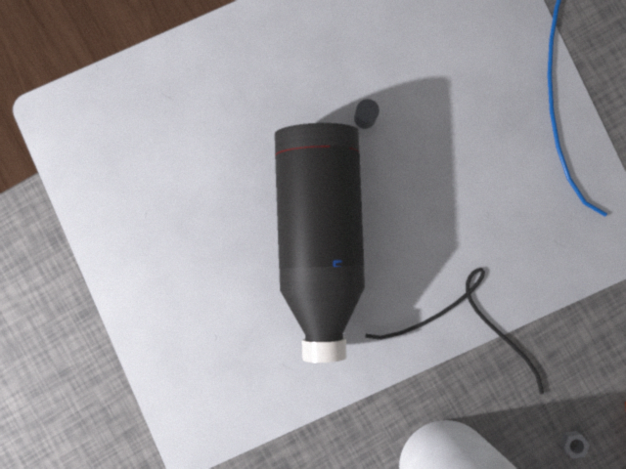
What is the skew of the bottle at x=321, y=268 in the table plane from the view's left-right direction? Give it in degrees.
88

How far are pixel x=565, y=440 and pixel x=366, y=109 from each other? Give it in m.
0.28

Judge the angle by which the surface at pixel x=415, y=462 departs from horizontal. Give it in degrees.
88

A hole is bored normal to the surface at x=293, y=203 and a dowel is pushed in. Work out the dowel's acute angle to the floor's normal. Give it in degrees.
35

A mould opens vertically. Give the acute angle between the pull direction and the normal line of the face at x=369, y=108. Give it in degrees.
0

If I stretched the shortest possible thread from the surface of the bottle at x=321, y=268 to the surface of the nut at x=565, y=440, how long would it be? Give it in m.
0.17

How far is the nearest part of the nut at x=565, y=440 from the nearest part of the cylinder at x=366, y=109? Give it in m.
0.27

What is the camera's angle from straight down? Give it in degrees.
2

